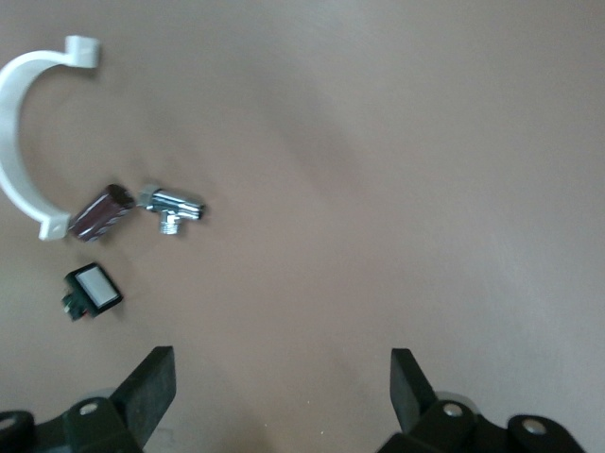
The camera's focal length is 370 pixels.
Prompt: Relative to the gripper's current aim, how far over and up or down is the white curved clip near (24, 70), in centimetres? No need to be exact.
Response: 26 cm left, 20 cm up

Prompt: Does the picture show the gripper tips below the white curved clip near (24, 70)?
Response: yes

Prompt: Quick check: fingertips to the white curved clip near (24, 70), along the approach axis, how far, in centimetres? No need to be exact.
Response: around 20 cm

